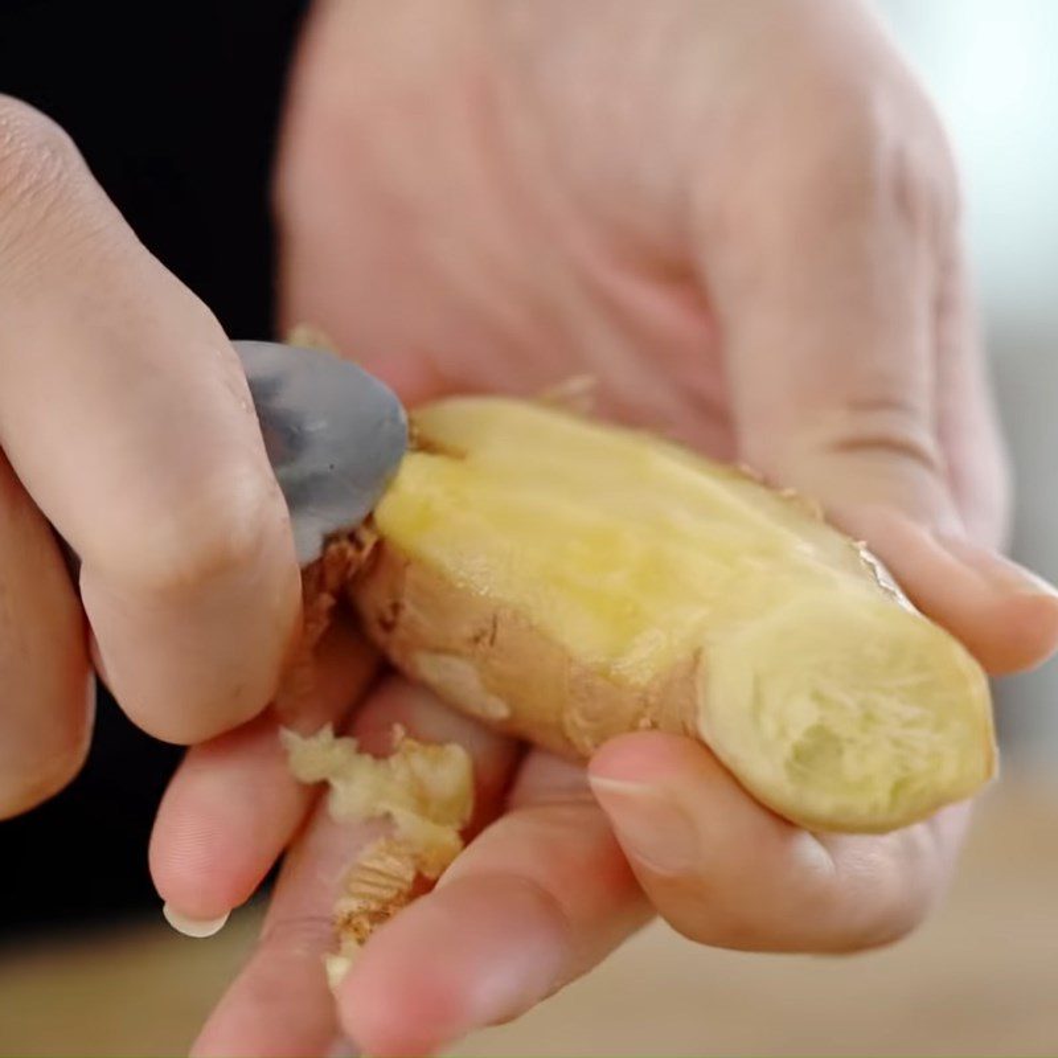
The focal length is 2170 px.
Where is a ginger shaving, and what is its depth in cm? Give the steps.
Location: (396, 799)
Edge pixels: (332, 987), (398, 728)
Size in the image = √((398 − 332)² + (987 − 728)²) = 267 px
Actual size ≈ 2.7 cm
Distance = focal length × actual size ÷ size in the image = 2170 × 2.7 ÷ 267 = 21.9 cm
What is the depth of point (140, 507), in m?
0.183
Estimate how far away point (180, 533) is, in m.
0.184
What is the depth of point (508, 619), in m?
0.214
